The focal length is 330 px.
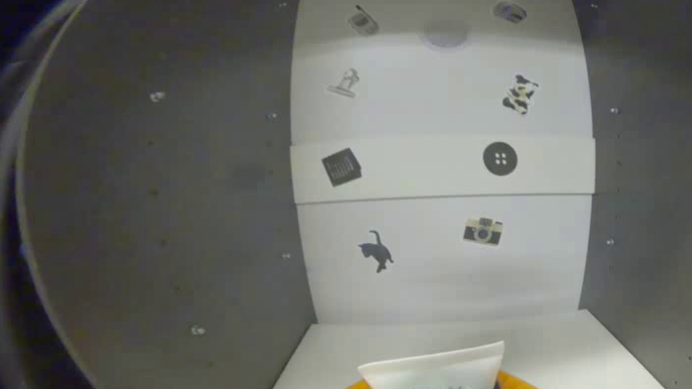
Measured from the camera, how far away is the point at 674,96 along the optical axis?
0.141 meters

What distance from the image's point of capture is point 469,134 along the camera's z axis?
0.324 metres

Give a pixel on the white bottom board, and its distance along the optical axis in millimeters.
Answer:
[592,373], 162 millimeters

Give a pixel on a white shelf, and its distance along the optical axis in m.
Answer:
(441, 167), 0.331 m

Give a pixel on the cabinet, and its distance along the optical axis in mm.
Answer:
[174,203], 182 mm

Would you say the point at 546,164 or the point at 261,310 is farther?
the point at 546,164

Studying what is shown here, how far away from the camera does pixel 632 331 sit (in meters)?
0.180

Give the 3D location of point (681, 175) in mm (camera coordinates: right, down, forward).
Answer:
(236, -32, 142)

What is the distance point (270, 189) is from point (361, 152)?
10.6 cm

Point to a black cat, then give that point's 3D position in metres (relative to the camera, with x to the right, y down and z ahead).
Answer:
(375,251), at (0.032, 0.072, 0.352)

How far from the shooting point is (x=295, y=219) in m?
0.364

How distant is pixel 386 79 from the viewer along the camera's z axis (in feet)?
1.129

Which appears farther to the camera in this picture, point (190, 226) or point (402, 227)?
point (402, 227)

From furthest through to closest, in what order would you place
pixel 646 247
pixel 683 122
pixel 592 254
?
pixel 592 254, pixel 646 247, pixel 683 122

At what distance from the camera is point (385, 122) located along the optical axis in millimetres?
345

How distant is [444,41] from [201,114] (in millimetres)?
274

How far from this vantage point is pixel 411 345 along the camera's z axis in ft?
0.916

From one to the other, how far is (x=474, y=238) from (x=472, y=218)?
2.5 cm

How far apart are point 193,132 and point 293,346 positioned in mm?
249

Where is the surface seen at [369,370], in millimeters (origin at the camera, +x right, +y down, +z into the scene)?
(5, 70, 99)

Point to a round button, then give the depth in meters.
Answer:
[500, 160], 0.315 meters

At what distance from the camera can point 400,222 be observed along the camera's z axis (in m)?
0.344
